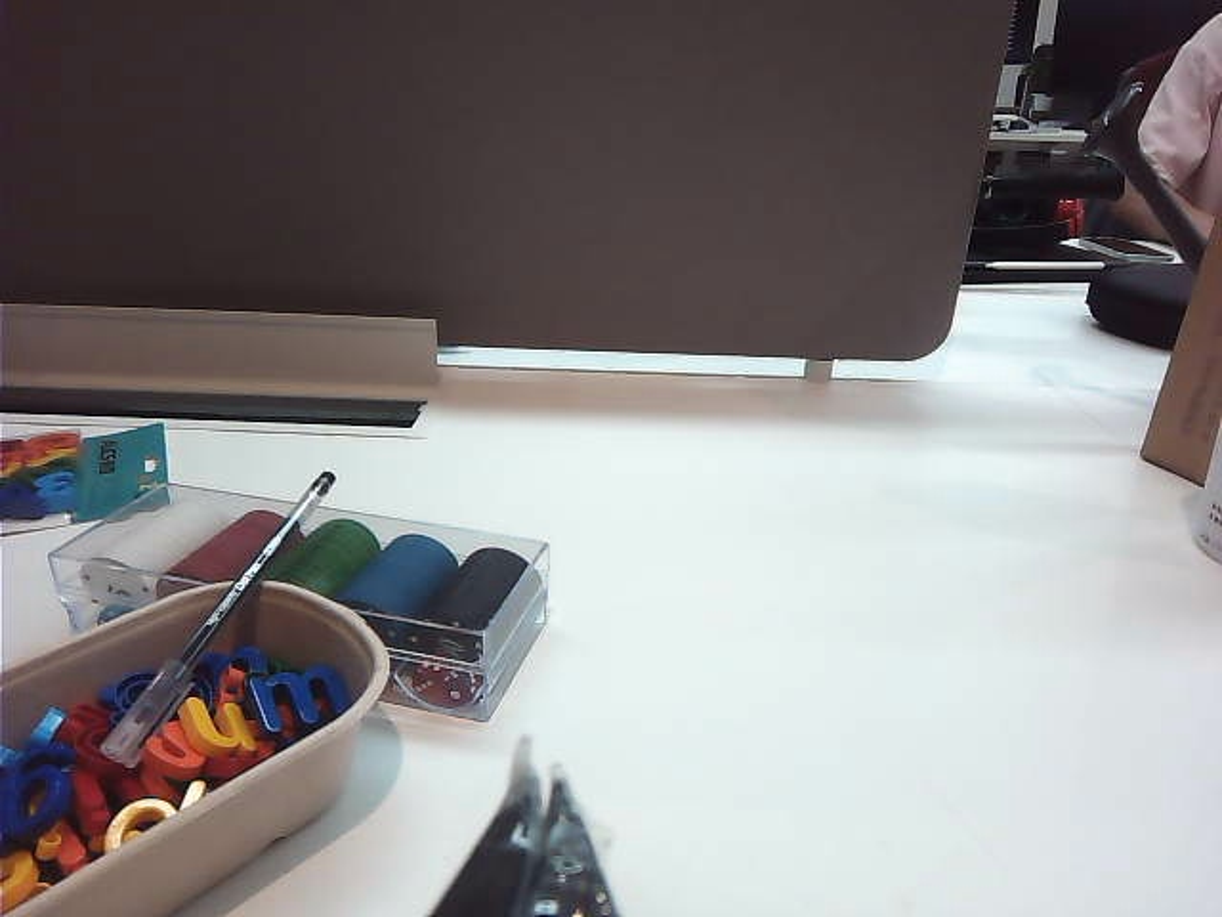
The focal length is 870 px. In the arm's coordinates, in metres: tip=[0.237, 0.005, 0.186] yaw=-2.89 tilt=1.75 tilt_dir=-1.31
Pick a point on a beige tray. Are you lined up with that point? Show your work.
Beige tray: at (268, 793)
Spot straight below the gripper: below the image
Offset right in the image: about -0.100 m
Offset up in the image: about 0.134 m
Image right, in the arm's axes = (cos(yaw), sin(yaw)) = (cos(-2.89), sin(-2.89)) = (-0.969, -0.249)
Image up, in the arm's axes = (-sin(yaw), cos(yaw)) = (0.249, -0.969)
Move = offset right * image right + offset up * image up = -0.100 * (-0.969, -0.249) + 0.134 * (0.249, -0.969) = (0.130, -0.105) m
Goal = tip + move = (0.237, 0.005) + (0.130, -0.105) = (0.367, -0.100) m
Length of the move = sqrt(0.130^2 + (-0.105)^2) = 0.167 m
Lined up (within 0.02 m)? 0.167 >= 0.02, so no
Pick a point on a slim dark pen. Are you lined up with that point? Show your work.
Slim dark pen: at (214, 621)
Spot straight below the gripper: below the image
Offset right in the image: about -0.145 m
Offset up in the image: about 0.202 m
Image right, in the arm's axes = (cos(yaw), sin(yaw)) = (cos(-2.89), sin(-2.89)) = (-0.969, -0.249)
Image up, in the arm's axes = (-sin(yaw), cos(yaw)) = (0.249, -0.969)
Move = offset right * image right + offset up * image up = -0.145 * (-0.969, -0.249) + 0.202 * (0.249, -0.969) = (0.191, -0.160) m
Goal = tip + move = (0.237, 0.005) + (0.191, -0.160) = (0.428, -0.155) m
Length of the move = sqrt(0.191^2 + (-0.160)^2) = 0.249 m
Lined up (within 0.02 m)? 0.249 >= 0.02, so no
